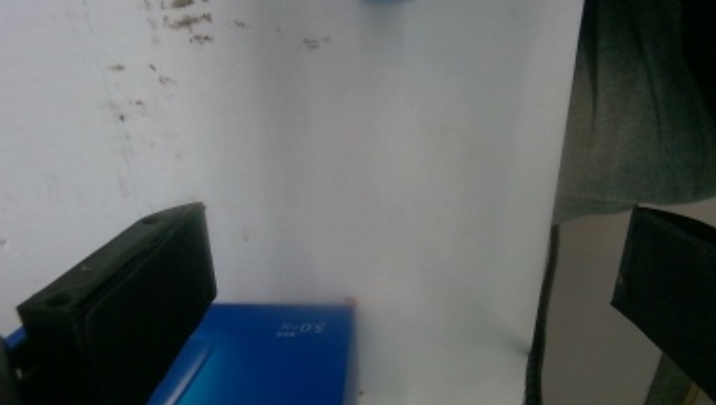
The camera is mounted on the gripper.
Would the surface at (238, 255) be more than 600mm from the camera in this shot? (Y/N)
N
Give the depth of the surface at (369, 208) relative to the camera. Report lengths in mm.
293mm.
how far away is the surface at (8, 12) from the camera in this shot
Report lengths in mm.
Around 259mm.
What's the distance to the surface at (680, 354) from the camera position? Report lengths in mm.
About 75mm from the camera.
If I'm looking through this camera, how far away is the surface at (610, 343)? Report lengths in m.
1.167m or so.
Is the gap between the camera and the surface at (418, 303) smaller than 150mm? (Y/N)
N
